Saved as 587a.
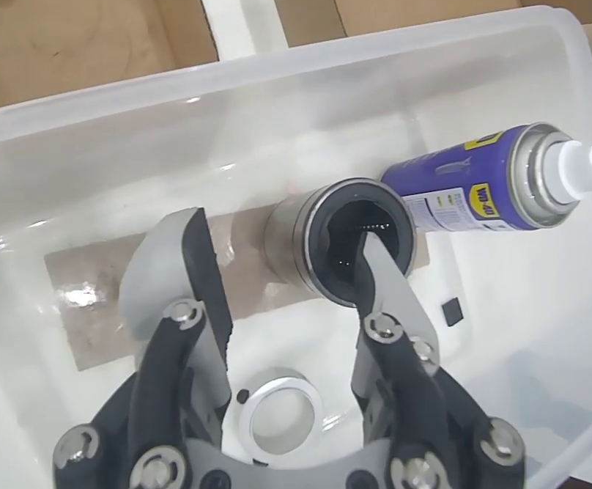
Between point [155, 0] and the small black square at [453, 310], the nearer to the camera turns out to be point [155, 0].
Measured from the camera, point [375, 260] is 11cm away.
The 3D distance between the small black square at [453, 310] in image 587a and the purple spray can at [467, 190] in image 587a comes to 12cm.
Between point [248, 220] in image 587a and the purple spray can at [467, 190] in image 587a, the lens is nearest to the purple spray can at [467, 190] in image 587a.
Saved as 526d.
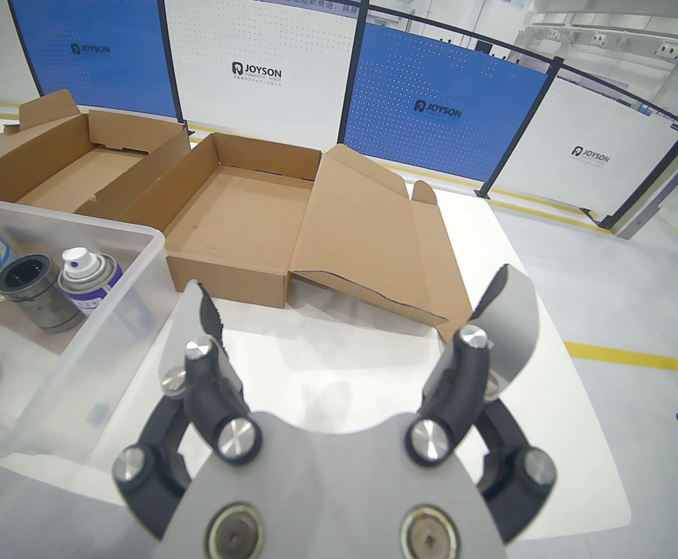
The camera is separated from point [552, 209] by 239cm.
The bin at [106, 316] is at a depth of 18cm.
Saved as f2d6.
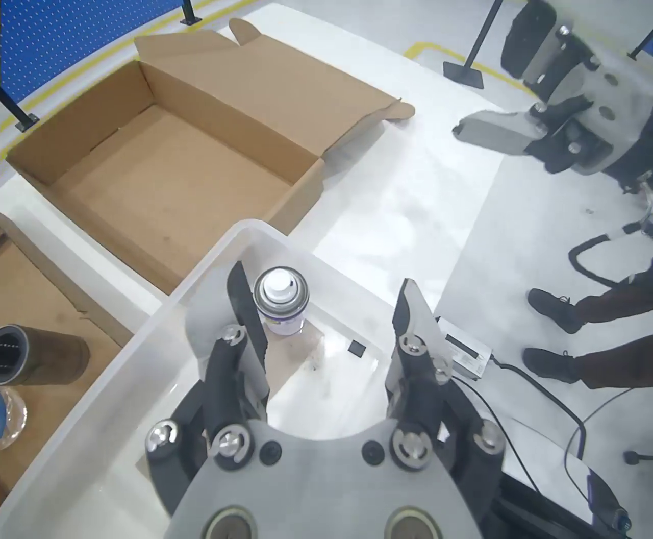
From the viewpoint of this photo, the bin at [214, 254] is 20cm away.
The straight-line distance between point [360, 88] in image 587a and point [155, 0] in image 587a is 12cm.
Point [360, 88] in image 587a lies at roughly 14cm from the camera.
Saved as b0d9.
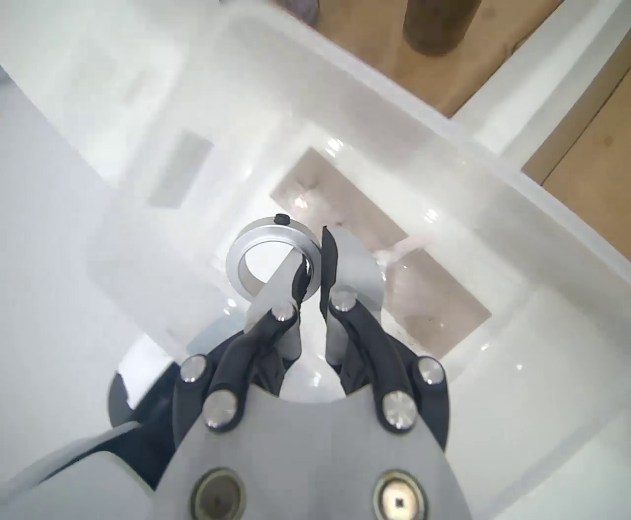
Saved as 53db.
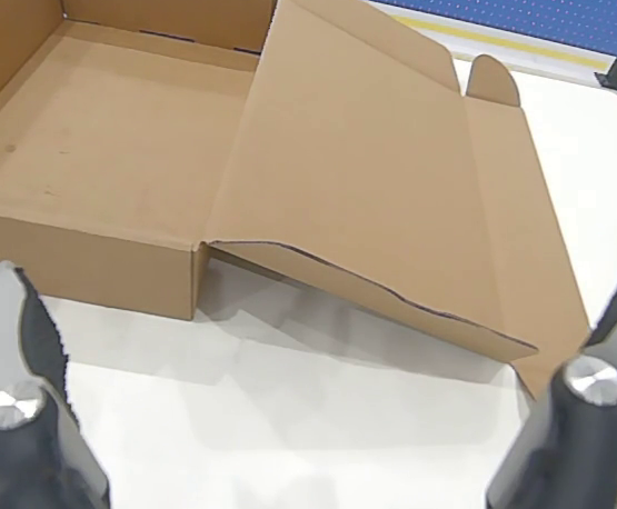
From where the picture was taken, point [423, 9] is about 232cm away.
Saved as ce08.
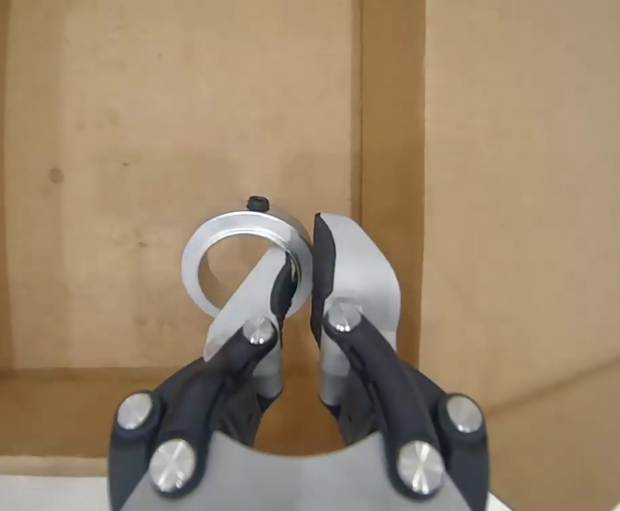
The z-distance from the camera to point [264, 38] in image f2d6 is 45cm.
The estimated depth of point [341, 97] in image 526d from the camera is 204cm.
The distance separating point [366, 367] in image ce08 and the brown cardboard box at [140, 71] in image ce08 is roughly 18cm.
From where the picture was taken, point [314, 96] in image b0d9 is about 20cm away.
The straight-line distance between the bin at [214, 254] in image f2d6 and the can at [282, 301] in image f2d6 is 7cm.
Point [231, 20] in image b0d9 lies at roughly 12cm from the camera.
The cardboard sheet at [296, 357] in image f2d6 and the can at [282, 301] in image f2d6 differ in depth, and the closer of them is the can.
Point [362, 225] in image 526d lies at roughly 39cm from the camera.
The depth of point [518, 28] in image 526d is 208cm.
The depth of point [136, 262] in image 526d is 21cm.
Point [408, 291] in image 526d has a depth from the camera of 34cm.
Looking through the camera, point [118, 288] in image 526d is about 20cm away.
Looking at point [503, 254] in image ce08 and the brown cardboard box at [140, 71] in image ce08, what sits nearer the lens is point [503, 254] in image ce08.
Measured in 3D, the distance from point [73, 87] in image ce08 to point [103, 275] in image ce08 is 10cm.
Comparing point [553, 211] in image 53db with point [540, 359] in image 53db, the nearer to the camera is point [540, 359] in image 53db.
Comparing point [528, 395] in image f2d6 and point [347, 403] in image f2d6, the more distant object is point [528, 395] in image f2d6.
